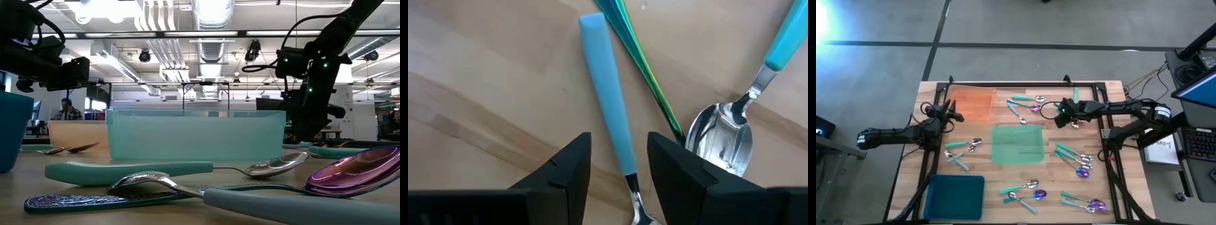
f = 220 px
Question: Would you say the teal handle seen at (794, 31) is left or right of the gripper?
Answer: right

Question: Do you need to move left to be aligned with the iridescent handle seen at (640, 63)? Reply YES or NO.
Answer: NO

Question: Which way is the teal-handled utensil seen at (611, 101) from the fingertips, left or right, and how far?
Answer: left: 7 mm

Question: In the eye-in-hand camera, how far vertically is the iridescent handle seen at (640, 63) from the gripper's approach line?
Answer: up: 34 mm

